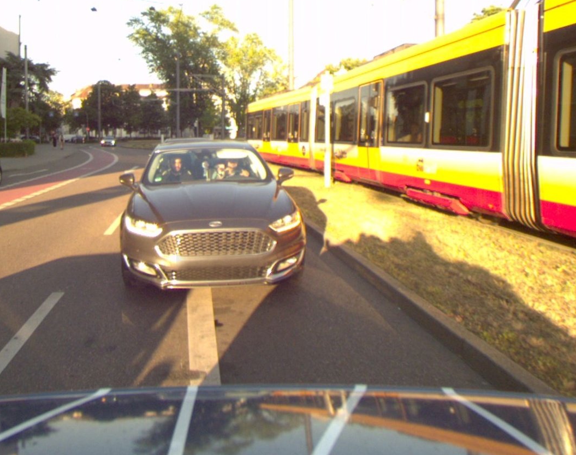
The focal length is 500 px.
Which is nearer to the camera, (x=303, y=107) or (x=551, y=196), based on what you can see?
(x=551, y=196)

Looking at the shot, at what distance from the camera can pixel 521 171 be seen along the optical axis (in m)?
7.36

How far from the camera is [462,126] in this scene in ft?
39.3

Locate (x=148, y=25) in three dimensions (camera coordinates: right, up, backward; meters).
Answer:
(-19.31, 27.56, -62.79)

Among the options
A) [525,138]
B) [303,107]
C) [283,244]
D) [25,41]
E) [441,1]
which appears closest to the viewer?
[283,244]

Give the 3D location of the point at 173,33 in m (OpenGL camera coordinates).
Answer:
(-16.62, 27.98, -66.82)

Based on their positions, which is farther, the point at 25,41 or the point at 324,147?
the point at 25,41

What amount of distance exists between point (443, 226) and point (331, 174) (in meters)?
6.76

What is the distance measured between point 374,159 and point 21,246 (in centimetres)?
809

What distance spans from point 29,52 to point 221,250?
54.2 m

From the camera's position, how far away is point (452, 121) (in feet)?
45.4

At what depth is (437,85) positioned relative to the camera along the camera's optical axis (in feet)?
30.4

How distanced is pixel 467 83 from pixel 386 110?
124 inches

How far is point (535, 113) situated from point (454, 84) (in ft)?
6.55

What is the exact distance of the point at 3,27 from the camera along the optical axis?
53830 millimetres

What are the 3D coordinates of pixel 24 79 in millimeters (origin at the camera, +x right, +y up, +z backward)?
(-29285, 15976, -48963)

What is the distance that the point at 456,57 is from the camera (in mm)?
8555

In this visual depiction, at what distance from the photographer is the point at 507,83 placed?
7.51 metres

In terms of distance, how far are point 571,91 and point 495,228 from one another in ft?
10.9

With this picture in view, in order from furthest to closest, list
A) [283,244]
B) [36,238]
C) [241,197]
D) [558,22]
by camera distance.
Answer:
1. [36,238]
2. [558,22]
3. [241,197]
4. [283,244]

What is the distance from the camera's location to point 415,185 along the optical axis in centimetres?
1031

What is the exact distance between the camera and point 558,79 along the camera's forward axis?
6543mm

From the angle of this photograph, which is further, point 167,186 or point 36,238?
point 36,238
